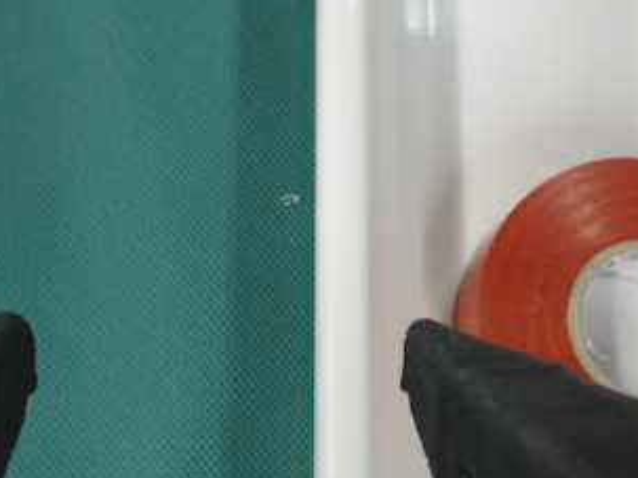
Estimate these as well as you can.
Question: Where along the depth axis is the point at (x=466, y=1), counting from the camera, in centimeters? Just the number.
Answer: 32.5

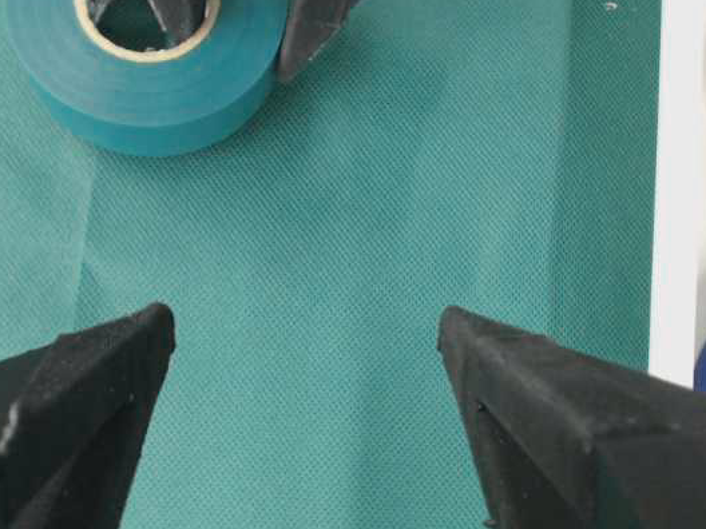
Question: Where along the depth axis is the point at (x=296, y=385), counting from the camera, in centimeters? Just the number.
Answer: 23.8

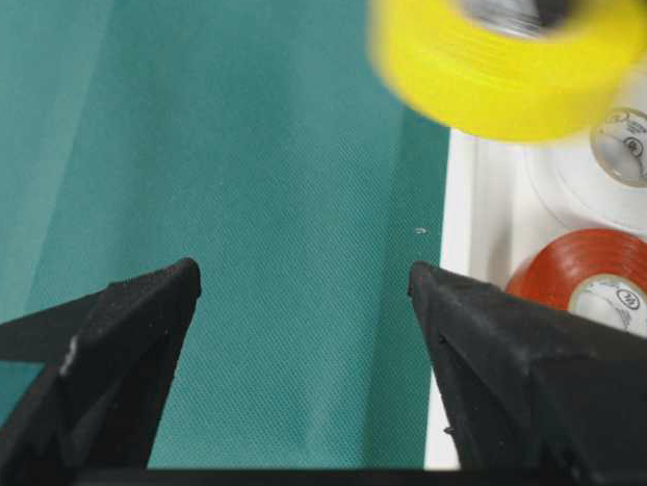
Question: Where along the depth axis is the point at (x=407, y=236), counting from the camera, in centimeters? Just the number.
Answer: 27.8

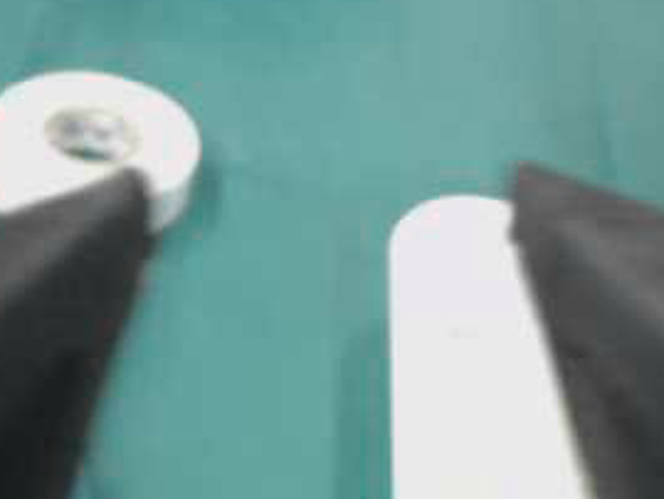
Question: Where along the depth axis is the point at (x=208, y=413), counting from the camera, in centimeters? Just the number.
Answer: 50.7

